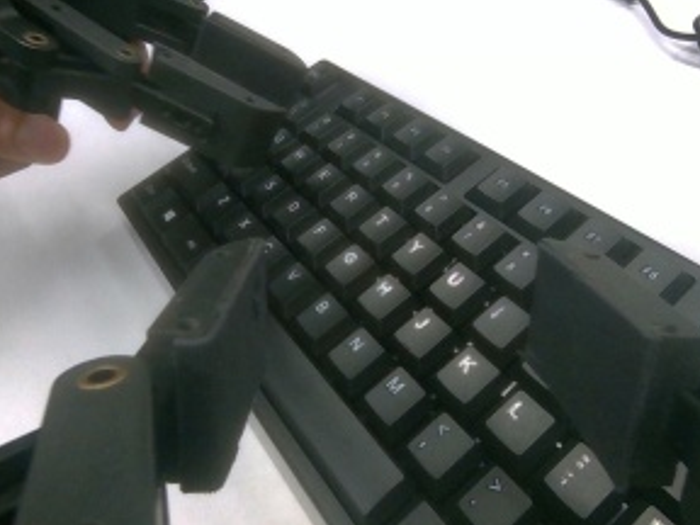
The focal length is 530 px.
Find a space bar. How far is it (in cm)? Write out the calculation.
Pixel: (351, 460)
Opposite edges: (301, 446), (349, 410)
Size in the image = √((349 − 301)² + (446 − 410)²) = 60 px
True size ≈ 1.7 cm
Depth = focal length × true size ÷ size in the image = 530 × 1.7 ÷ 60 = 15.0 cm
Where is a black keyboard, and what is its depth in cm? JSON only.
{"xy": [426, 438], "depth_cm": 14.0}
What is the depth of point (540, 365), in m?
0.10
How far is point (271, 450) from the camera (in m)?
0.17
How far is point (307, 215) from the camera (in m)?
0.20
